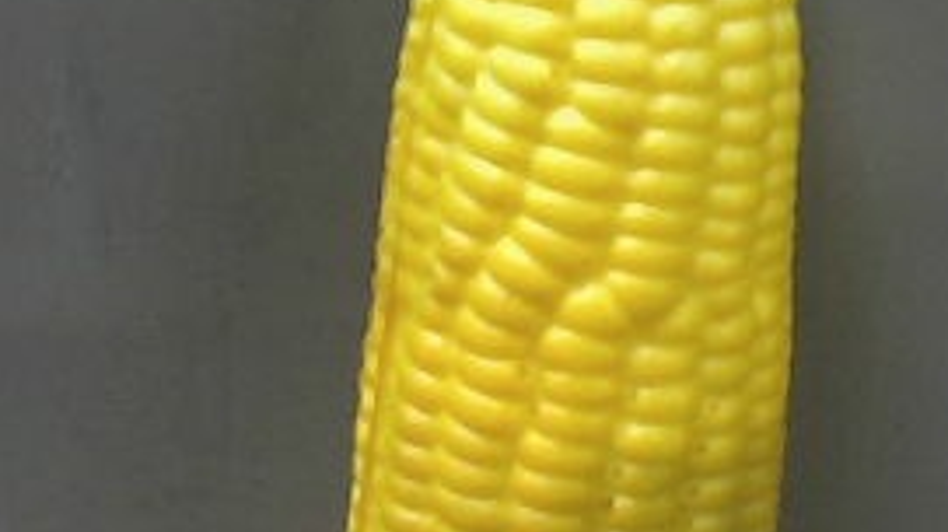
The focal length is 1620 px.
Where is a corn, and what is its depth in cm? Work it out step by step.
Location: (575, 362)
Opposite edges: (381, 202), (792, 241)
Size in the image = sqrt((792 - 381)**2 + (241 - 202)**2) = 413 px
Physical size ~ 4.2 cm
Depth = focal length * physical size / size in the image = 1620 * 4.2 / 413 = 16.5 cm
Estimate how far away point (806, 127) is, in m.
0.197
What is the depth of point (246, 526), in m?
0.211
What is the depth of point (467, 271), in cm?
15.7
